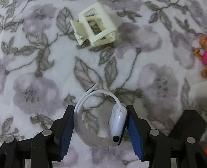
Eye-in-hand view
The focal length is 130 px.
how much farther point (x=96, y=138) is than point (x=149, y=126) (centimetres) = 2.5
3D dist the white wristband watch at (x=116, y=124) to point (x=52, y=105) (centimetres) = 8.5
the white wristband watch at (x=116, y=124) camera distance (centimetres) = 11.0
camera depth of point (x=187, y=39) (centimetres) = 16.8
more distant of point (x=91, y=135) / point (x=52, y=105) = point (x=52, y=105)
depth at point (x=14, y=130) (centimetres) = 14.3
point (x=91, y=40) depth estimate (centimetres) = 14.2
